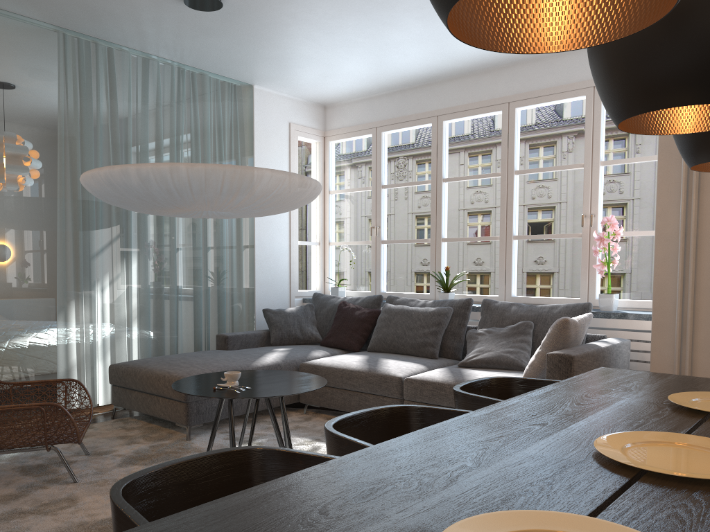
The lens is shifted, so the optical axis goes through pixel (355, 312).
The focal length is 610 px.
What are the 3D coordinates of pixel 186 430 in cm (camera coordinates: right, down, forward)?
(-107, 76, 392)

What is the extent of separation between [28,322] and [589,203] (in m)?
4.15

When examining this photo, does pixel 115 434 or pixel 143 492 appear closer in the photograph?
pixel 143 492

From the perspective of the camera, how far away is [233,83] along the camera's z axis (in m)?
5.45

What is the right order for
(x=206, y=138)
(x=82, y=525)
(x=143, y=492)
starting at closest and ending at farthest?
(x=143, y=492), (x=82, y=525), (x=206, y=138)

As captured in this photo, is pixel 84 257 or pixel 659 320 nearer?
pixel 659 320

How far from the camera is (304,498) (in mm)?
1116

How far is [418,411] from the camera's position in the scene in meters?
1.92

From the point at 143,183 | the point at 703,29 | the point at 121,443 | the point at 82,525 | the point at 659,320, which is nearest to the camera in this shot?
the point at 703,29

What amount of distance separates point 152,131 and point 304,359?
2172 millimetres

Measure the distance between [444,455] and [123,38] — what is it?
171 inches

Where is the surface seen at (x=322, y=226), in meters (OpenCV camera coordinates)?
(-0.34, -0.90, 6.40)

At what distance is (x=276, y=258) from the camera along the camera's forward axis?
5.93m

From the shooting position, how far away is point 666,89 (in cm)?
118

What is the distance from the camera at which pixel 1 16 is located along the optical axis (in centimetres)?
400

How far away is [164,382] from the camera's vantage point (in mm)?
3990

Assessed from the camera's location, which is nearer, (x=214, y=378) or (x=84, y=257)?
(x=214, y=378)

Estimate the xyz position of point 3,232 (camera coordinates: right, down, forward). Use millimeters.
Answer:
(-2336, -529, 4071)

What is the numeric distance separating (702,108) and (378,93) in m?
4.76

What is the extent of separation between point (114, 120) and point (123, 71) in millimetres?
394

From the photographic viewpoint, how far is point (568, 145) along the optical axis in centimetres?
5766

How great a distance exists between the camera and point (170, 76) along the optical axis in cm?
497

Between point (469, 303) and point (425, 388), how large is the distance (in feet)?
3.65
